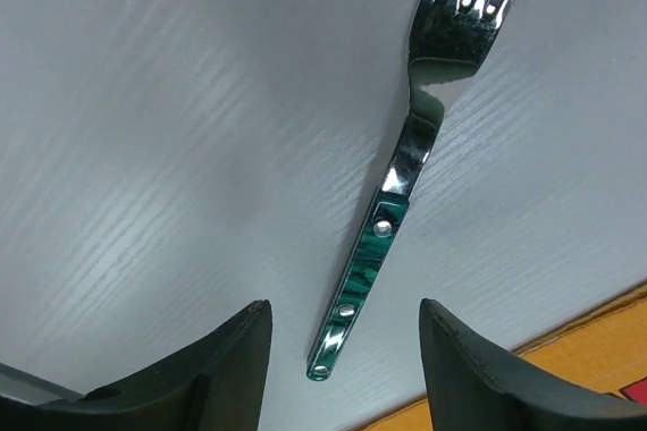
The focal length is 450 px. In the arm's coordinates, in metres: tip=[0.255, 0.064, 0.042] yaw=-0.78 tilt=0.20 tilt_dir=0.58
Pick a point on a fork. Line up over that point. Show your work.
Fork: pixel (456, 22)
Spot straight below the gripper: (340, 256)
Offset right in the picture ≈ 0.031 m
Offset up in the picture ≈ 0.084 m
Picture right, in the arm's axes = (cos(yaw), sin(yaw)) = (cos(-0.78), sin(-0.78)) = (0.711, -0.703)
Picture up, in the arm's axes = (-sin(yaw), cos(yaw)) = (0.703, 0.711)
Move = offset right × picture right + offset up × picture up = 0.031 × (0.711, -0.703) + 0.084 × (0.703, 0.711) = (0.081, 0.038) m
New position = tip + move = (0.255, 0.064) + (0.081, 0.038) = (0.336, 0.102) m
Length of the move = √(0.081² + 0.038²) = 0.089 m
Lined up before moving (within 0.02 m)? 0.089 ≥ 0.02, so no
